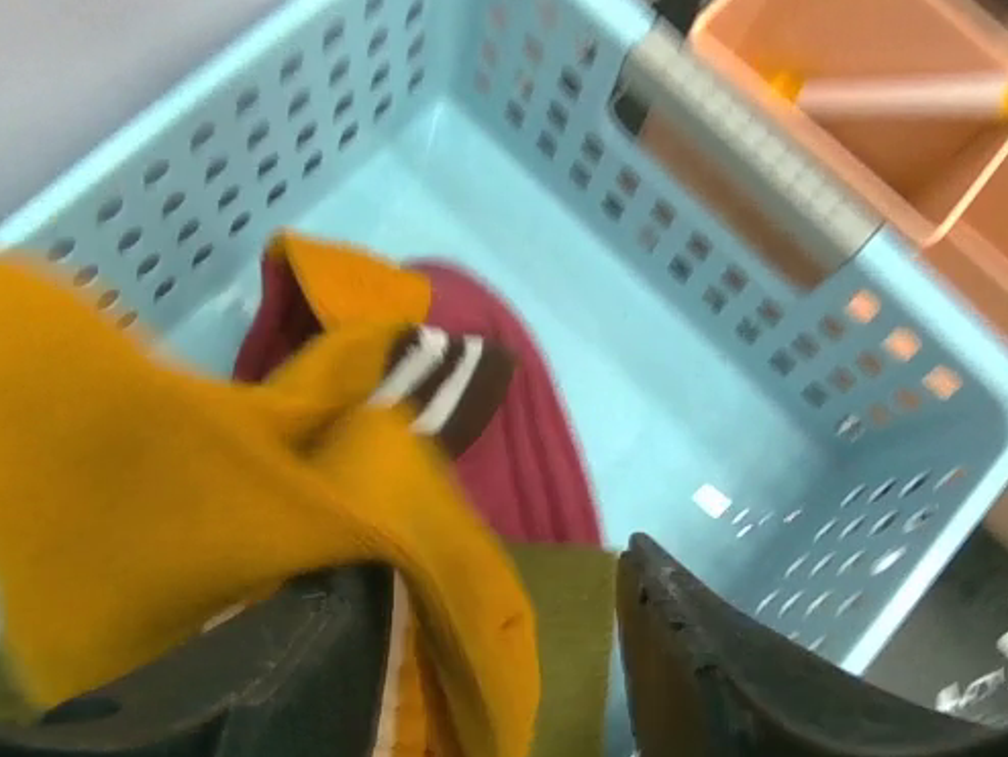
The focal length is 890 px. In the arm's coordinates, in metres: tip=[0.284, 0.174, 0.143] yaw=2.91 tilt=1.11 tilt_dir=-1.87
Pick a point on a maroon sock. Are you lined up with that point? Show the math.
Maroon sock: pixel (531, 439)
Spot straight below the gripper: (500, 549)
Gap right in the image ≈ 0.025 m
Gap up in the image ≈ 0.047 m
Image right, in the arm's axes = (cos(yaw), sin(yaw)) = (cos(2.91), sin(2.91)) = (-0.973, 0.230)
Image up, in the arm's axes = (-sin(yaw), cos(yaw)) = (-0.230, -0.973)
Move = gap right × image right + gap up × image up = 0.025 × (-0.973, 0.230) + 0.047 × (-0.230, -0.973) = (-0.035, -0.040) m
New position = tip + move = (0.284, 0.174) + (-0.035, -0.040) = (0.249, 0.134) m
Length of the move = √((-0.035)² + (-0.040)²) = 0.053 m
Lined up (within 0.02 m)? 0.053 ≥ 0.02, so no
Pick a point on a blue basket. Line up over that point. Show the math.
Blue basket: pixel (872, 337)
Spot straight below the gripper: (500, 549)
Gap right in the image ≈ 0.112 m
Gap up in the image ≈ 0.067 m
Image right, in the arm's axes = (cos(yaw), sin(yaw)) = (cos(2.91), sin(2.91)) = (-0.973, 0.230)
Image up, in the arm's axes = (-sin(yaw), cos(yaw)) = (-0.230, -0.973)
Move = gap right × image right + gap up × image up = 0.112 × (-0.973, 0.230) + 0.067 × (-0.230, -0.973) = (-0.124, -0.039) m
New position = tip + move = (0.284, 0.174) + (-0.124, -0.039) = (0.160, 0.135) m
Length of the move = √((-0.124)² + (-0.039)²) = 0.130 m
Lined up to begin with (within 0.02 m)? 0.130 ≥ 0.02, so no
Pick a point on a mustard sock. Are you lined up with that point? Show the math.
Mustard sock: pixel (176, 500)
Spot straight below the gripper: (500, 549)
Gap right in the image ≈ -0.049 m
Gap up in the image ≈ 0.004 m
Image right, in the arm's axes = (cos(yaw), sin(yaw)) = (cos(2.91), sin(2.91)) = (-0.973, 0.230)
Image up, in the arm's axes = (-sin(yaw), cos(yaw)) = (-0.230, -0.973)
Move = gap right × image right + gap up × image up = -0.049 × (-0.973, 0.230) + 0.004 × (-0.230, -0.973) = (0.047, -0.015) m
New position = tip + move = (0.284, 0.174) + (0.047, -0.015) = (0.331, 0.159) m
Length of the move = √(0.047² + (-0.015)²) = 0.049 m
Lined up (within 0.02 m)? 0.049 ≥ 0.02, so no
